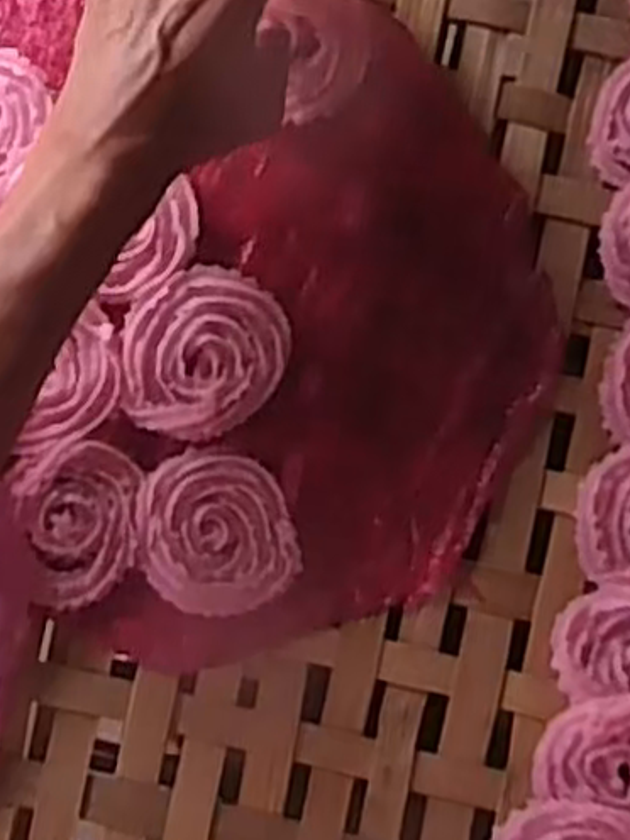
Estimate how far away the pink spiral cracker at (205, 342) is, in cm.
53.6
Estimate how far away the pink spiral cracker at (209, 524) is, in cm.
53.2
